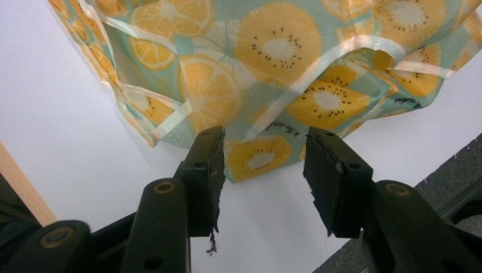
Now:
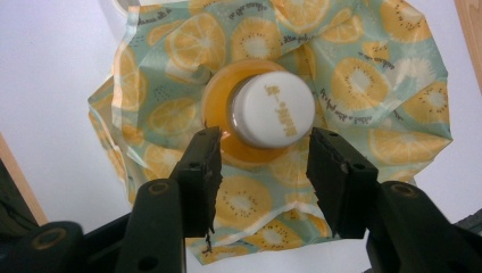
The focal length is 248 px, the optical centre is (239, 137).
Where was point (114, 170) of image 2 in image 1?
[94, 75]
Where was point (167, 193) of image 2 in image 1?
on the gripper
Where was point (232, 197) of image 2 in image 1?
[265, 42]
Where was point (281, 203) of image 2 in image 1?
[333, 41]
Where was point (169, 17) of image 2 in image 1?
out of view
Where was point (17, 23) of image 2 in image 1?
out of view
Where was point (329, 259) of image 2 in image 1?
[383, 167]
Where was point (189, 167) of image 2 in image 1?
on the gripper
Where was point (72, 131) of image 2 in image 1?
[28, 28]
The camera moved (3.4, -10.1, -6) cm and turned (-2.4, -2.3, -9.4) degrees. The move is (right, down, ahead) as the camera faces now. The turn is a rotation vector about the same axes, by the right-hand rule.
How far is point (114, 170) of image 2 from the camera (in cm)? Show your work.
Match in image 1: (94, 75)
Lens distortion: small
Corrected for the turn = (94, 75) rotated by (2.4, 2.3, 9.4) degrees = (118, 43)
Disparity in y = 43 − 170 = -127 px
Pixels from centre = 43 − 137 = -94 px
Depth = (focal length × move down − pixels from centre × move ahead) ÷ disparity = (248 × (-10.1) − (-94) × (-6)) ÷ (-127) = (-2504.8 − 564) ÷ (-127) = -3068.8 ÷ (-127) = 24.2 cm
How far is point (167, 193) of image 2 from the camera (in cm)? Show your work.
Match in image 1: it moves with the camera, so can't triangulate
Depth by eye ≈ 6.8 cm
